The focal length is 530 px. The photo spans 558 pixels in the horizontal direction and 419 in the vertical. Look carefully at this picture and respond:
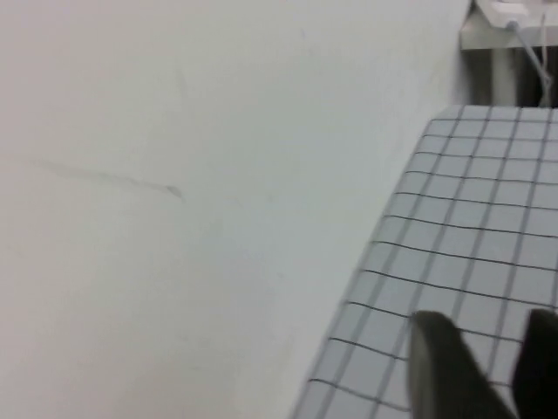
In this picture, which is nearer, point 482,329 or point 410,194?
point 482,329

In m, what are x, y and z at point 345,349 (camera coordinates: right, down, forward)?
(0.059, 0.124, 0.490)

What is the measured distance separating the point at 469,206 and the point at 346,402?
0.988 ft

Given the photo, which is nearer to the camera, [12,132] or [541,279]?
[12,132]

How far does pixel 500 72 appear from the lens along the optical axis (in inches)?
34.26

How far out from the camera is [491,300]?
52.0 centimetres

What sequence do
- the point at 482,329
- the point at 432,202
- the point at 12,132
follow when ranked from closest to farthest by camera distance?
the point at 12,132 < the point at 482,329 < the point at 432,202

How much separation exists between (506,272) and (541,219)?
0.313 feet

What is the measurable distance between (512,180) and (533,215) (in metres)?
0.07

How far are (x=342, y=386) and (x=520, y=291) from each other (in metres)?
0.20

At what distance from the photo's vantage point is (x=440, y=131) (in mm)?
768

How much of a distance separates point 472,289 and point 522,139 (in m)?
0.28

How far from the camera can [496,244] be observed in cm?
57.6

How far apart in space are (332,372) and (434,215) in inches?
9.74

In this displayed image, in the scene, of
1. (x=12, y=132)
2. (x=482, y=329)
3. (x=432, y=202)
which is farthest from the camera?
(x=432, y=202)

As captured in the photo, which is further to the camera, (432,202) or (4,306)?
(432,202)

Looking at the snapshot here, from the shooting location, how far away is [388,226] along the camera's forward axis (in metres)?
0.63

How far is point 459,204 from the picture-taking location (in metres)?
0.64

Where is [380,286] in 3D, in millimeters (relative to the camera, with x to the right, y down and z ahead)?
(103, 75, 553)

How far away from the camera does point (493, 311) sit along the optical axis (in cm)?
51.0

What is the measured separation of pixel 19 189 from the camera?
0.20m

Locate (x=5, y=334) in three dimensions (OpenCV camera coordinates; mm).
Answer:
(-104, 45, 202)

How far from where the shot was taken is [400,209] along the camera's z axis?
0.64 metres
